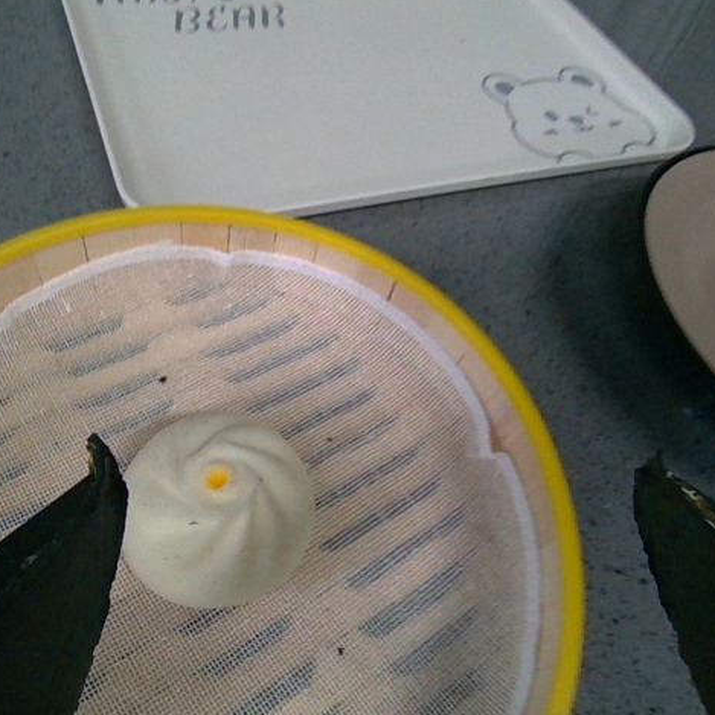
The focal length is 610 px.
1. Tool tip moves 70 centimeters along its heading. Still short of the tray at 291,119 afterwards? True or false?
false
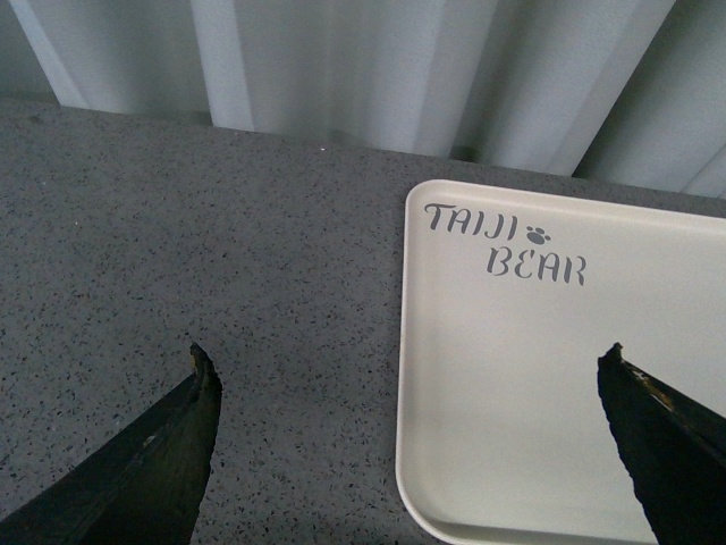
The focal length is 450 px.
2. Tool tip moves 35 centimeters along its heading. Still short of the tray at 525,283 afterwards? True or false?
false
